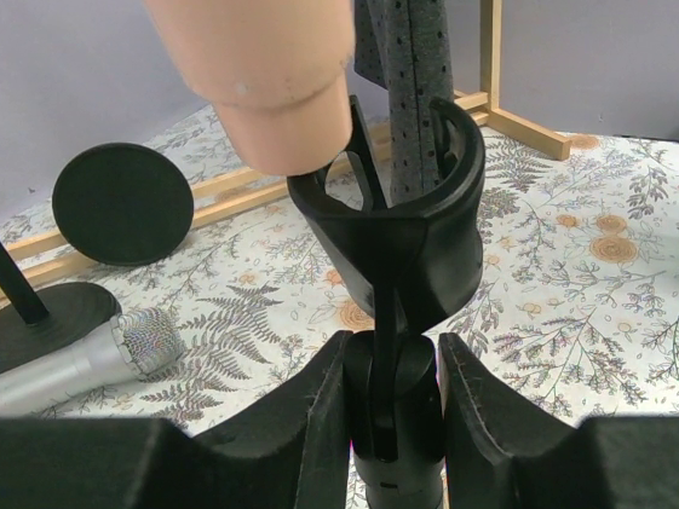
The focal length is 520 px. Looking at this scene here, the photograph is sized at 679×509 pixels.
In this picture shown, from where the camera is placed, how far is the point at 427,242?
10.5 cm

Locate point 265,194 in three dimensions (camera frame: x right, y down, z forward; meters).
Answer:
(-0.076, -0.064, 0.573)

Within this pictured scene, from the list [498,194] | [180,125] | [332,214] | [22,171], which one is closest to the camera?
[332,214]

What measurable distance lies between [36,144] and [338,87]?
27.69 inches

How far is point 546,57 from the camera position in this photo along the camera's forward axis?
0.651 metres

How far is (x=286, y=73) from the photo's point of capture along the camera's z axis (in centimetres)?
8.2

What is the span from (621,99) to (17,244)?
0.688 meters

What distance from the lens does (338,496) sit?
0.095m

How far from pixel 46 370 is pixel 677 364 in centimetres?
42.2

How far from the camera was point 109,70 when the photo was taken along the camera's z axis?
750 millimetres

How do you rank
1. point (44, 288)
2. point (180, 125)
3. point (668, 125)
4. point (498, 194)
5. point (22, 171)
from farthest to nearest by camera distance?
1. point (180, 125)
2. point (22, 171)
3. point (668, 125)
4. point (498, 194)
5. point (44, 288)

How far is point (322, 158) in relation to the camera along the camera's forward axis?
0.325ft

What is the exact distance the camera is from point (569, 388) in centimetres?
31.9

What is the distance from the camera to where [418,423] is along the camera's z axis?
0.118 metres

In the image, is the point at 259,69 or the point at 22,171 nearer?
the point at 259,69

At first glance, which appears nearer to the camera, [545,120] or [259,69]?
[259,69]

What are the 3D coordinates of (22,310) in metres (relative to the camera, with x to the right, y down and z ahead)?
(-0.242, 0.043, 0.431)

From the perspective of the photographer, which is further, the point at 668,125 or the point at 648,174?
the point at 668,125

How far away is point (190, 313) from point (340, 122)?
0.381 m

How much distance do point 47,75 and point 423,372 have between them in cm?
71.7

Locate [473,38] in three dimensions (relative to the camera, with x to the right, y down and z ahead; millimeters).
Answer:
(169, -272, 643)

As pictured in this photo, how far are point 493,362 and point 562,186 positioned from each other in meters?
0.253

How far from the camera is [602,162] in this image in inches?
21.34
